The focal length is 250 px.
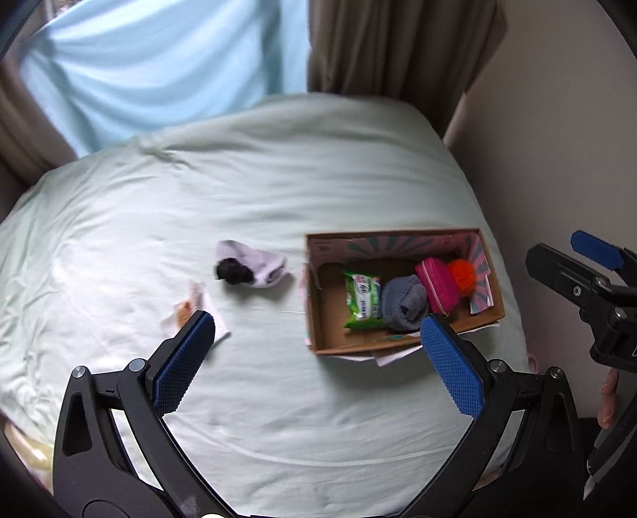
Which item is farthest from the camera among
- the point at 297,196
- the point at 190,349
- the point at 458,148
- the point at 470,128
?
the point at 458,148

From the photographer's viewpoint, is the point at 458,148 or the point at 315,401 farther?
the point at 458,148

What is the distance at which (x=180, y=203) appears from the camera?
19.47 inches

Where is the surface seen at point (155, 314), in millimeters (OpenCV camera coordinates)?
(-318, 134, 385)

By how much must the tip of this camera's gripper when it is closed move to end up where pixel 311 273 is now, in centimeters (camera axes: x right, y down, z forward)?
(-1.0, 0.6, 22.0)

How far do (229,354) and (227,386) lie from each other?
0.190 feet

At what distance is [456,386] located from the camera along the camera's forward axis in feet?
0.23

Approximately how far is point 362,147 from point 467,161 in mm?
438

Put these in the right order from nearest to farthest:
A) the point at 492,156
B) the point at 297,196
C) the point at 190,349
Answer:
the point at 190,349 → the point at 297,196 → the point at 492,156

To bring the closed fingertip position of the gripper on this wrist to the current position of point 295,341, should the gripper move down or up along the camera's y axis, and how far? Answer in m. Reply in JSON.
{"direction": "down", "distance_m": 0.126}

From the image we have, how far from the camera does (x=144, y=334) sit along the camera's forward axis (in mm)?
365

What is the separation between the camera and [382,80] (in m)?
0.66

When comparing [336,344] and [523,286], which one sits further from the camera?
[523,286]

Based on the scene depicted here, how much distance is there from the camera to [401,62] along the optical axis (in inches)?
23.01

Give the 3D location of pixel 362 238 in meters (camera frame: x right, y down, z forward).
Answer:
(0.066, -0.011, 0.368)

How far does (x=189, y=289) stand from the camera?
41.5cm

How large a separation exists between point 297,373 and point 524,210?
69.8 centimetres

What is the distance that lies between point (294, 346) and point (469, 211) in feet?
1.60

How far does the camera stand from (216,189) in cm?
51.4

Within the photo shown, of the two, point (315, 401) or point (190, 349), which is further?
point (315, 401)

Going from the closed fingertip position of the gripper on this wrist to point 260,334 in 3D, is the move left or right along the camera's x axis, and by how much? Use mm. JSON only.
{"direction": "left", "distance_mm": 98}

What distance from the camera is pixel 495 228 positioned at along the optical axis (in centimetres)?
62.6

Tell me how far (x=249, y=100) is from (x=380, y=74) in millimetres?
513

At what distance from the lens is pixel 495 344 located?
0.37 metres

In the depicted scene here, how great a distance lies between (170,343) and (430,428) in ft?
1.46

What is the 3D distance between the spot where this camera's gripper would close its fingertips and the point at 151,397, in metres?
0.10

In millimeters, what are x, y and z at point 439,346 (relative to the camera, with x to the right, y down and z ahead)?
(52, 43, 89)
